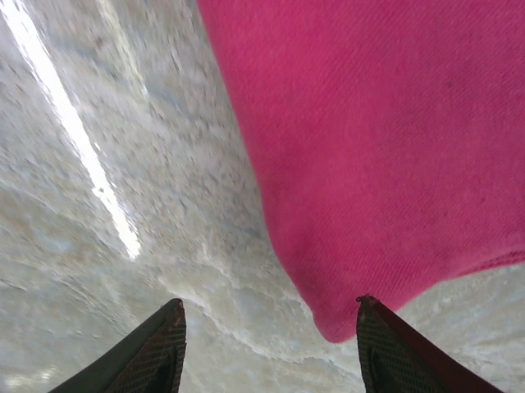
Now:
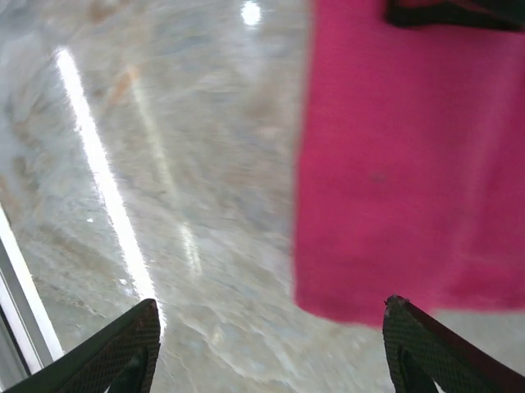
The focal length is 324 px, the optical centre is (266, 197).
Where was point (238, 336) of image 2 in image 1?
[260, 306]
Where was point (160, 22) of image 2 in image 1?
out of view
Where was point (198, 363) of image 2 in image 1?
[198, 345]
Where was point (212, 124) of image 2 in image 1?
out of view
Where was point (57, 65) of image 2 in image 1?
out of view
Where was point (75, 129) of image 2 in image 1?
out of view
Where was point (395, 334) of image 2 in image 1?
on the gripper
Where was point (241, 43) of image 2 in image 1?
out of view
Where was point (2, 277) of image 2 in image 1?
out of view
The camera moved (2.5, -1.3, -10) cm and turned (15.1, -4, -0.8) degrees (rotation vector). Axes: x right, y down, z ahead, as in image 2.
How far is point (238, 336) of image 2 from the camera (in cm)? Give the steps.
Match in image 1: (260, 306)
Lens distortion: small
With the camera's turn undone = (260, 306) rotated by (-15.1, 4, 0.8) degrees = (281, 413)
Disparity in y = 413 − 336 = 77 px
Pixels from centre = 413 − 197 = 216 px
Depth = (focal length × move down − pixels from centre × move ahead) / disparity = (324 × (-1.3) − 216 × (-10)) / 77 = (-421.2 − (-2160)) / 77 = 1738.8 / 77 = 22.6 cm
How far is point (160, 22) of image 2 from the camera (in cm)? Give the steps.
Match in image 1: out of view, so can't triangulate
Estimated depth ≈ 19.1 cm
